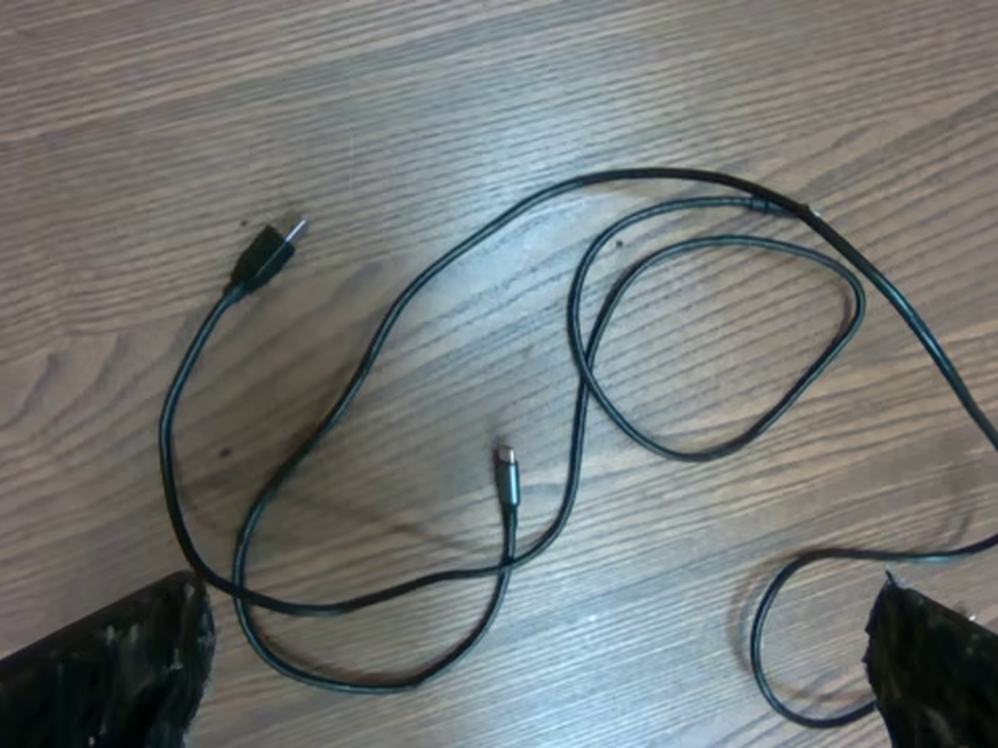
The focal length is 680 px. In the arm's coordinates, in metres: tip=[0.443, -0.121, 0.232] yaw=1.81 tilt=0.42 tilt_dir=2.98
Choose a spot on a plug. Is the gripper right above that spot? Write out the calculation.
Plug: pixel (267, 254)
Spot straight below the gripper: (465, 407)
Gap right in the picture ≈ -0.088 m
Gap up in the picture ≈ 0.070 m
Picture right, in the arm's axes = (cos(yaw), sin(yaw)) = (cos(1.81), sin(1.81)) = (-0.237, 0.972)
Picture up, in the arm's axes = (-sin(yaw), cos(yaw)) = (-0.972, -0.237)
Move = gap right × picture right + gap up × picture up = -0.088 × (-0.237, 0.972) + 0.070 × (-0.972, -0.237) = (-0.047, -0.102) m
Target = tip + move = (0.443, -0.121) + (-0.047, -0.102) = (0.396, -0.223) m
Distance to move = √((-0.047)² + (-0.102)²) = 0.112 m
Lined up (within 0.02 m)? 0.112 ≥ 0.02, so no
